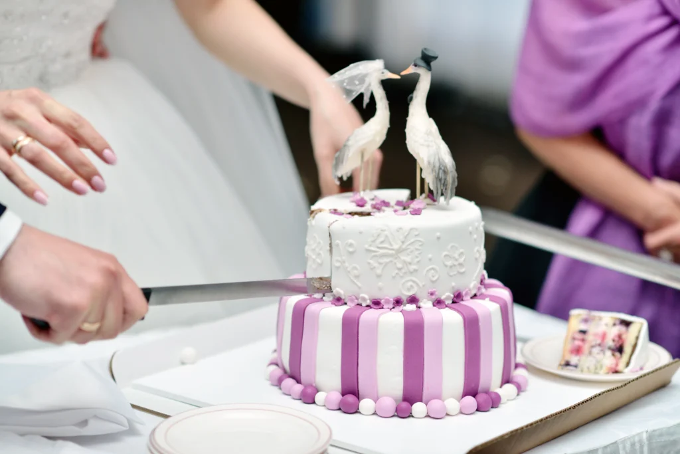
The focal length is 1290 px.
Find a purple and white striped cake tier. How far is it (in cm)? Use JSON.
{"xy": [401, 352], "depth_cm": 137.5}
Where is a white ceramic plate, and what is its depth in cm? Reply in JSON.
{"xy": [553, 355], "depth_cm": 155.3}
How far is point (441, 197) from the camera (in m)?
1.480
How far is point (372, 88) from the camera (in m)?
1.478
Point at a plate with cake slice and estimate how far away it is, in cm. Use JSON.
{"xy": [597, 348], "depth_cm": 151.5}
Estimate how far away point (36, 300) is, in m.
1.134
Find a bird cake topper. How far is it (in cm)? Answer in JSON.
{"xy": [428, 135], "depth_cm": 145.1}
